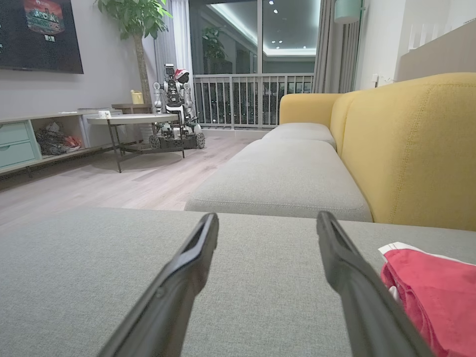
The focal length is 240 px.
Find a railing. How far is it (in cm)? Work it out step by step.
Location: (237, 98)
Endpoints: (253, 74), (254, 127)
Size in pixels = √((254 − 253)² + (127 − 74)²) = 53 px
Real size ≈ 83.9 cm
Distance from the camera = focal length × real size ÷ size in pixels = 240 × 83.9 ÷ 53 = 379.9 cm
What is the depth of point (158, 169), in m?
2.290
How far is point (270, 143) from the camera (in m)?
1.408
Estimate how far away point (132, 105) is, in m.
2.865
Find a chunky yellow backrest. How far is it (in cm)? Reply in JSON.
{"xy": [443, 138], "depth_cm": 53.8}
